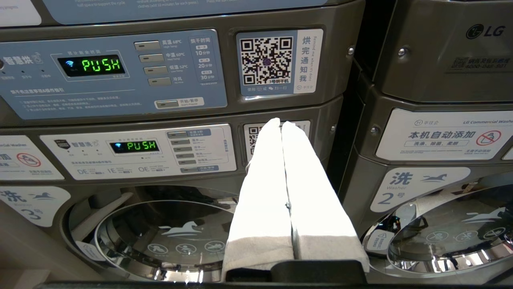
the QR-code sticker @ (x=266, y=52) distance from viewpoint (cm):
30.9
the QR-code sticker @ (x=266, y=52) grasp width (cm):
6.2
